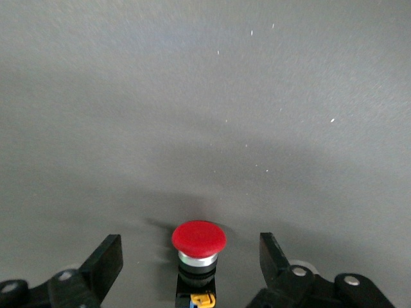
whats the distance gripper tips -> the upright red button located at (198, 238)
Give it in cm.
1.4cm
